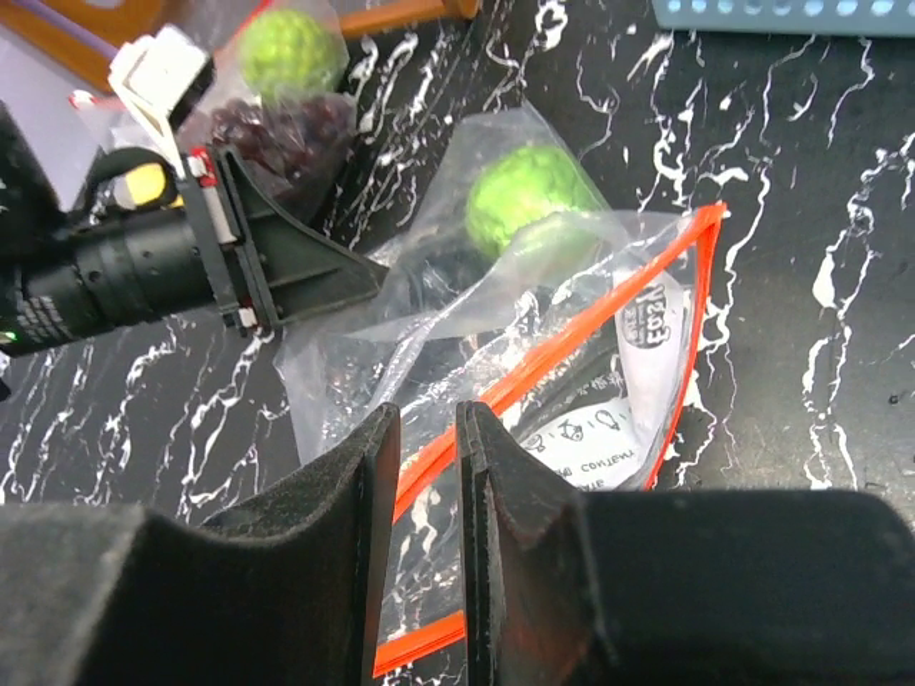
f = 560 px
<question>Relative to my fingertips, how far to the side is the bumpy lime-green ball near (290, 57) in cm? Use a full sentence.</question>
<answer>The side-to-side move that centers the gripper on the bumpy lime-green ball near (290, 57) is 11 cm to the left.</answer>
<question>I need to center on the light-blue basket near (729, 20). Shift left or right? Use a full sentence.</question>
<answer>From the hand's current position, the light-blue basket near (729, 20) is to the right.</answer>
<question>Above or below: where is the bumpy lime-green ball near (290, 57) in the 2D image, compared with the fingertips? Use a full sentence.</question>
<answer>The bumpy lime-green ball near (290, 57) appears above the fingertips in the 2D image.</answer>
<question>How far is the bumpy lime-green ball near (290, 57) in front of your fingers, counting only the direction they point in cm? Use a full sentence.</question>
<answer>The forward distance from the fingertips along the tool axis to the bumpy lime-green ball near (290, 57) is 36 cm.</answer>
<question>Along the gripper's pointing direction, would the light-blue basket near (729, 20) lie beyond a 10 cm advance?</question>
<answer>Yes</answer>
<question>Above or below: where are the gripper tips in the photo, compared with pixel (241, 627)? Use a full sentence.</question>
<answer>The gripper tips appear above pixel (241, 627) in the photo.</answer>
